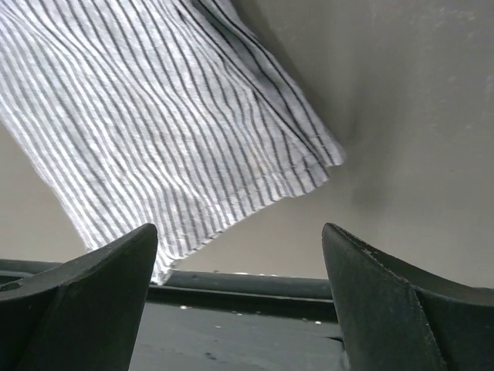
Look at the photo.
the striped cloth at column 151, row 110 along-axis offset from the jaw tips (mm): 63
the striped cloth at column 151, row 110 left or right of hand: left
